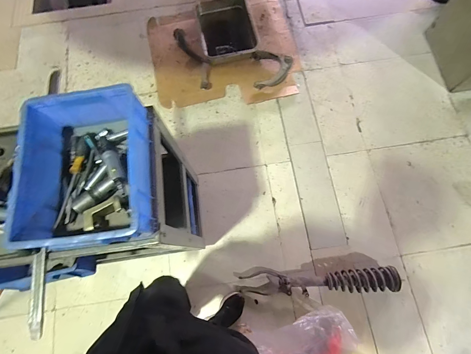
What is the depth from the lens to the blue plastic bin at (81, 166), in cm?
60.1
